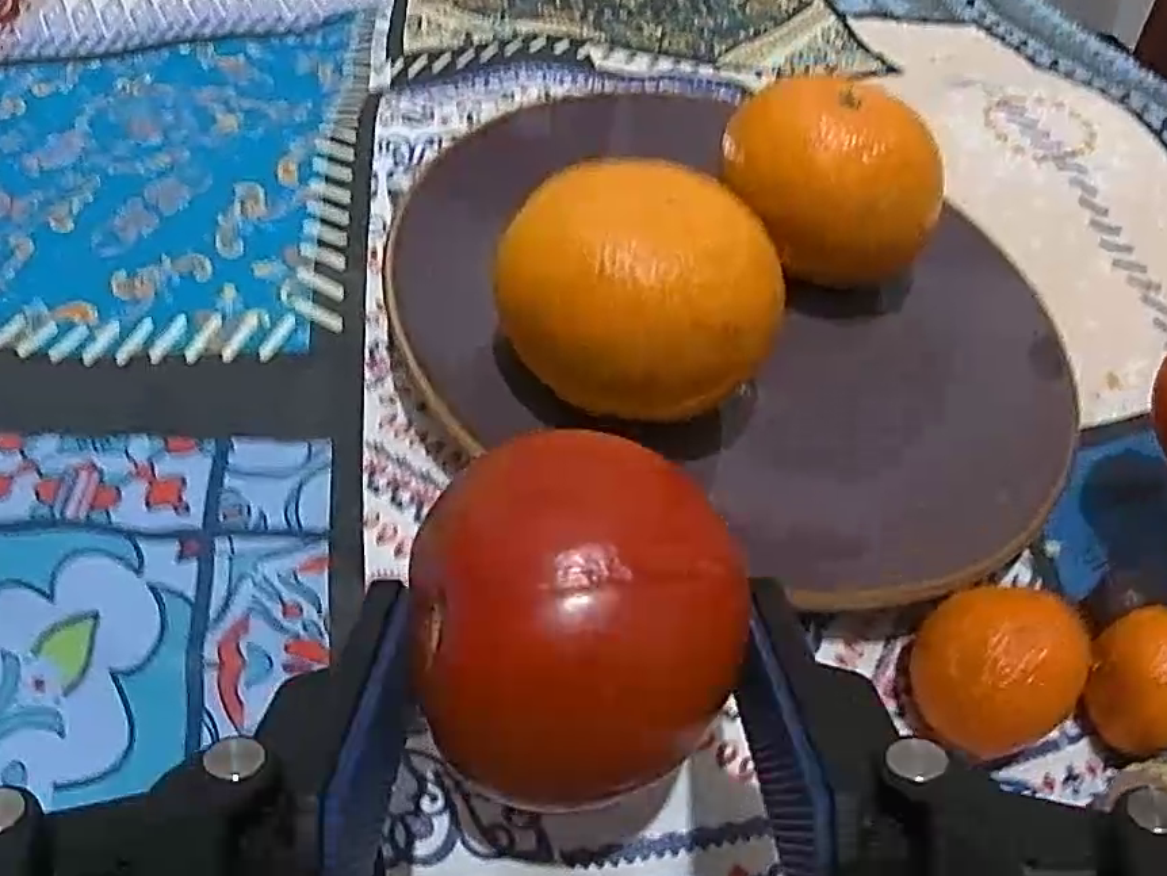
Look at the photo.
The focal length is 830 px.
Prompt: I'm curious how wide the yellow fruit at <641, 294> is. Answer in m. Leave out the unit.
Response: 0.063

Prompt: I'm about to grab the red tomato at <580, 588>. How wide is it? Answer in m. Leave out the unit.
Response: 0.041

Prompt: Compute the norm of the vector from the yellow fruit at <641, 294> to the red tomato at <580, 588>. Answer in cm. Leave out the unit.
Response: 8.6

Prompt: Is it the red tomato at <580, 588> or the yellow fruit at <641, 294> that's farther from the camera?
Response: yellow fruit

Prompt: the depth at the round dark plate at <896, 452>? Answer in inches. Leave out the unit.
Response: 7.9

